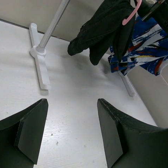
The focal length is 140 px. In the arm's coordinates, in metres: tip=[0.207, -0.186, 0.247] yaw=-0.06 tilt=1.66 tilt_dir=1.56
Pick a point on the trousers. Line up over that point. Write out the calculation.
Trousers: at (104, 28)
Going straight down, the gripper lands at: (22, 161)
Gap right in the image ≈ 0.112 m
Gap up in the image ≈ 0.345 m
Image right, in the arm's axes = (cos(yaw), sin(yaw)) = (cos(-0.06), sin(-0.06)) = (0.998, -0.060)
Image up, in the arm's axes = (-sin(yaw), cos(yaw)) = (0.060, 0.998)
Move = gap right * image right + gap up * image up = 0.112 * (0.998, -0.060) + 0.345 * (0.060, 0.998) = (0.132, 0.338) m
Goal = tip + move = (0.207, -0.186) + (0.132, 0.338) = (0.339, 0.152) m
Length of the move = sqrt(0.132^2 + 0.338^2) = 0.363 m
Lined up before moving (within 0.02 m)? 0.363 >= 0.02, so no
